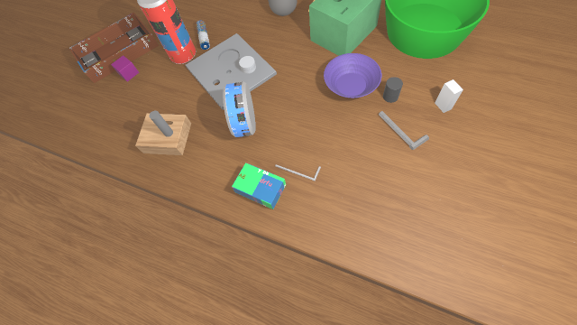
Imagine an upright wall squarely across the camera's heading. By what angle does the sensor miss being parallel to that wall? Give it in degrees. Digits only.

63

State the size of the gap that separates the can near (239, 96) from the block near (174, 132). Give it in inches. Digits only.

3.1

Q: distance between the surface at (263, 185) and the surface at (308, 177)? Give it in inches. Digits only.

2.8

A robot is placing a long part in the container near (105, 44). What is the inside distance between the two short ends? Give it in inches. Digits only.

5.5

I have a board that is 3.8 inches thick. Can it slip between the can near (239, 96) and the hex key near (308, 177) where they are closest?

Nope.

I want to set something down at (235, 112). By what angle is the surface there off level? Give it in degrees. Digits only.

41

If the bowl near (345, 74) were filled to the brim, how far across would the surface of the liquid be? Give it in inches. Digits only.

3.6

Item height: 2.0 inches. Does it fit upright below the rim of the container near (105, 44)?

Nope.

